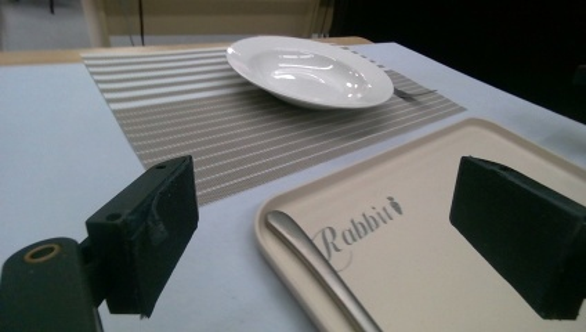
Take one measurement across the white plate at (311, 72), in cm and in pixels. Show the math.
True span: about 20.3 cm
Edge pixels: (227, 57), (392, 91)
Span in pixels = sqrt((392 - 227)^2 + (91 - 57)^2) = 168 px
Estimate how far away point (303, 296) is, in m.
0.17
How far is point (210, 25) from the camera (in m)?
1.55
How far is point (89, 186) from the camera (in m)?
0.21
